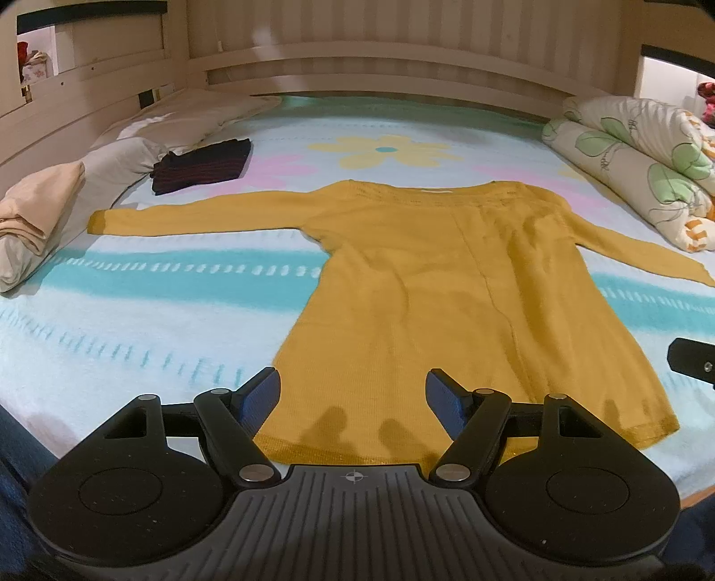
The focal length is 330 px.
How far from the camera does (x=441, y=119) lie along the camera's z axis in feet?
2.944

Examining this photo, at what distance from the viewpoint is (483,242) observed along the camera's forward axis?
38.3 centimetres

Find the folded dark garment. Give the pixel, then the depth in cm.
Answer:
(201, 167), 56.2 cm

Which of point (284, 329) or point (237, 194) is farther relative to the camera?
point (237, 194)

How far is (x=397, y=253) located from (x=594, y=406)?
0.818 feet

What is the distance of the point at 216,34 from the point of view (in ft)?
2.900

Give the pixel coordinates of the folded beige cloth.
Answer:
(40,201)

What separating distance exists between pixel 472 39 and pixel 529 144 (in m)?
0.510

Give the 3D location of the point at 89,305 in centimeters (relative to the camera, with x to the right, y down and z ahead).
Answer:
(-29.9, 0.4, 29.1)

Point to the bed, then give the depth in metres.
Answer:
(133, 322), 0.275 metres

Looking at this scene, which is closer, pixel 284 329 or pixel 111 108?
pixel 284 329

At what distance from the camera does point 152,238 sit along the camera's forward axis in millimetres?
397

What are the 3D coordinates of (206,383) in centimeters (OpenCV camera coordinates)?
(-11.2, 6.2, 23.1)

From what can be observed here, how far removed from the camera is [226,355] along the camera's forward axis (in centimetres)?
25.3

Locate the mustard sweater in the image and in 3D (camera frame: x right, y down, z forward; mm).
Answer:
[447,286], at (90, -15, 319)

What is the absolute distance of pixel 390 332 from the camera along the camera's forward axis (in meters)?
0.273

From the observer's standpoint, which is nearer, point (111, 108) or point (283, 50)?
point (111, 108)

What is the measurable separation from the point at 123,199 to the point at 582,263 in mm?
771

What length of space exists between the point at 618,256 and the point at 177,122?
991mm

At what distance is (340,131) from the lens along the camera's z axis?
0.760 metres

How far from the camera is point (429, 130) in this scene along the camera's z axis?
0.794 meters
